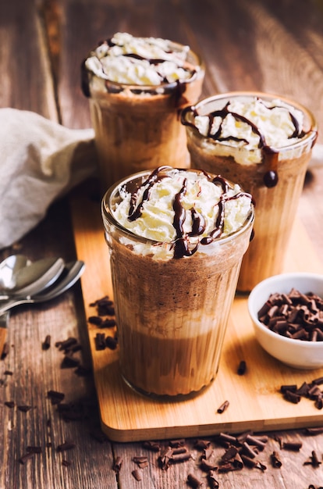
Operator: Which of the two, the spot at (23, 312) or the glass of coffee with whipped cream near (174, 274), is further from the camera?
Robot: I think the spot at (23, 312).
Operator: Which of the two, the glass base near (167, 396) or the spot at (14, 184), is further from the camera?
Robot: I think the spot at (14, 184).
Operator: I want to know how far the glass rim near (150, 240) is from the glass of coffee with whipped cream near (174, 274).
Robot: Around 2.3 cm.
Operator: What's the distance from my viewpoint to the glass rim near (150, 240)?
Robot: Roughly 53.6 cm.
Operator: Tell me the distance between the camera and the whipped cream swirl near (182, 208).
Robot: Roughly 55.0 cm.
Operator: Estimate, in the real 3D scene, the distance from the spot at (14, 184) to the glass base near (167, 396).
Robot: It's about 22.6 cm.
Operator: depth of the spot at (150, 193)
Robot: Depth: 56.7 cm.
